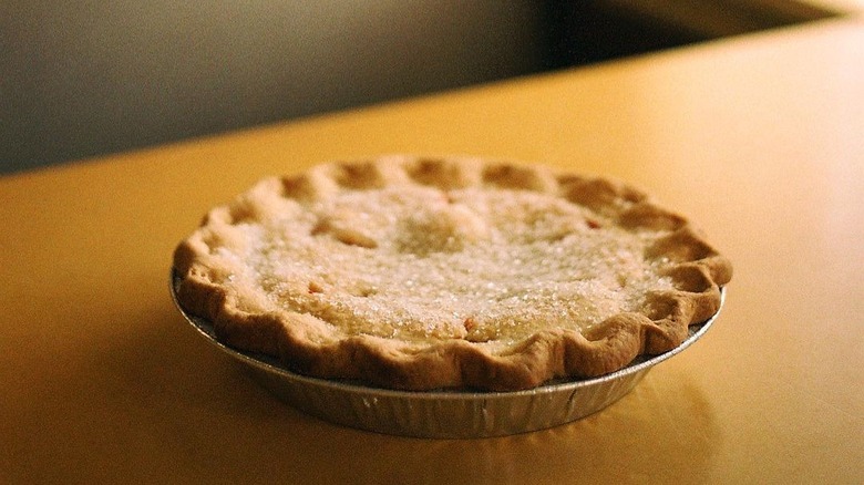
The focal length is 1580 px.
**Question:** How far back from the lens is pixel (147,278)? Answer in cm.
**Answer:** Close to 80.2 cm.

**Question:** From the camera's point of view, is the pie @ (448,275) more than 100 cm away?
**Answer:** No

**Question:** From the camera, how far is the golden brown crust @ (453,351)? Answer in cm.
**Answer:** The depth is 62.0 cm.

**Question:** Answer this for the image: pixel (119,355) closer to the camera than the aluminum pie tin @ (445,401)?
**Answer:** No

